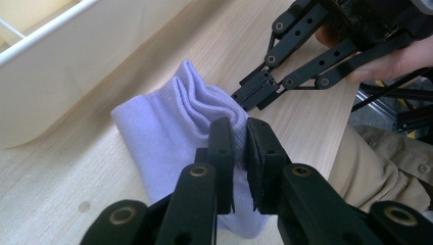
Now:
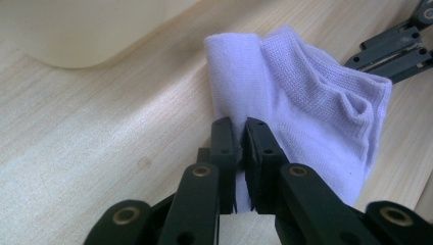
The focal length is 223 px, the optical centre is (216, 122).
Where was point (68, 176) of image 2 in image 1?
[20, 231]
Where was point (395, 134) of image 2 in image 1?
[299, 137]
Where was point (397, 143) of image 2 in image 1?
[302, 144]
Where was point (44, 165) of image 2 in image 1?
out of view
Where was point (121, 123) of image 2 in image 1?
[60, 179]
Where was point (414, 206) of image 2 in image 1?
hidden
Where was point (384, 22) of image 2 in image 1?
hidden
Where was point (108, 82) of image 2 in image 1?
[46, 149]
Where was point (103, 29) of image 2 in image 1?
[27, 119]
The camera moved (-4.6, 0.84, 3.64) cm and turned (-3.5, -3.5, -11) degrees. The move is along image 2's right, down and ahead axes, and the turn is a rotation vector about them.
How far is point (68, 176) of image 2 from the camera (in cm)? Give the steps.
Match in image 1: (20, 231)
Lens distortion: small
With the camera's turn undone = (20, 231) rotated by (3.5, 3.5, 11) degrees = (32, 175)
Disparity in x = 32 - 68 = -36 px
Pixels from centre = 32 - 216 = -184 px
Depth = (focal length * move right - pixels from centre * move ahead) / disparity = (223 * (-4.6) - (-184) * 3.64) / (-36) = (-1025.8 - (-669.76)) / (-36) = -356.04 / (-36) = 9.9 cm
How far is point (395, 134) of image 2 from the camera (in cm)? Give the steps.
Match in image 1: (299, 137)
Lens distortion: small
With the camera's turn undone = (299, 137) rotated by (3.5, 3.5, 11) degrees = (311, 141)
Disparity in x = 311 - 395 = -84 px
Pixels from centre = 311 - 216 = 95 px
Depth = (focal length * move right - pixels from centre * move ahead) / disparity = (223 * (-4.6) - 95 * 3.64) / (-84) = (-1025.8 - 345.8) / (-84) = -1371.6 / (-84) = 16.3 cm
